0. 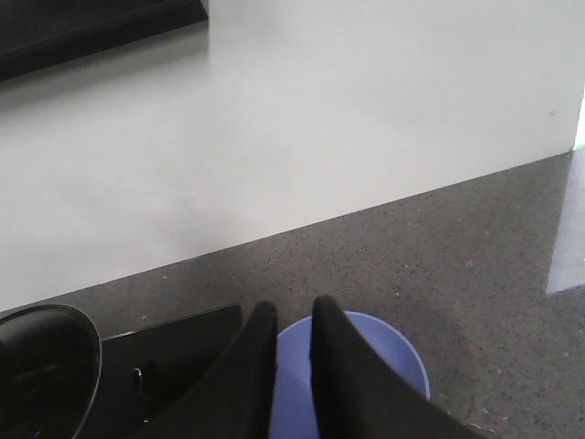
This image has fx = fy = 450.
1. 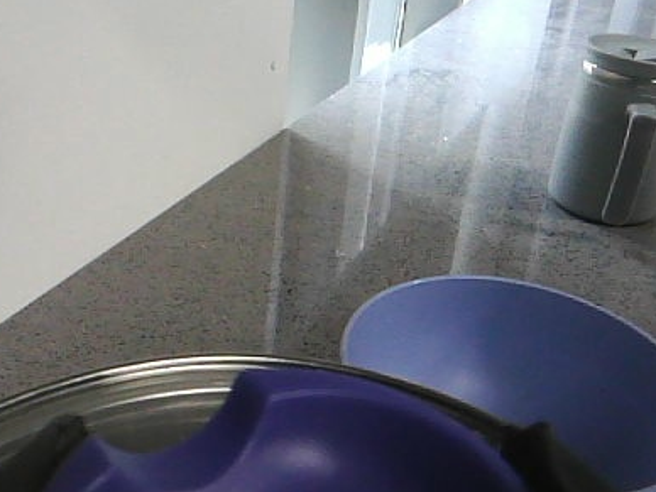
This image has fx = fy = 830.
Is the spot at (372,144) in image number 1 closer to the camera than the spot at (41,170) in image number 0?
No.
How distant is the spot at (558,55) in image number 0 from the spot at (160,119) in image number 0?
44.5 centimetres.
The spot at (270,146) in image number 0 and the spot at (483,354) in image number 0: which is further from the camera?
The spot at (270,146) in image number 0.
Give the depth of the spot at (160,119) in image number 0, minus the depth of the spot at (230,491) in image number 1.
39.4 centimetres.
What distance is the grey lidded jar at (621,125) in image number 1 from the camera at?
59.0 centimetres.
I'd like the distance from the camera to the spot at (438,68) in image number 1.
94.2 centimetres.
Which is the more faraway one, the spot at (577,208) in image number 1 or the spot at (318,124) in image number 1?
The spot at (318,124) in image number 1.
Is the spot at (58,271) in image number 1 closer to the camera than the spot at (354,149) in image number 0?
Yes.
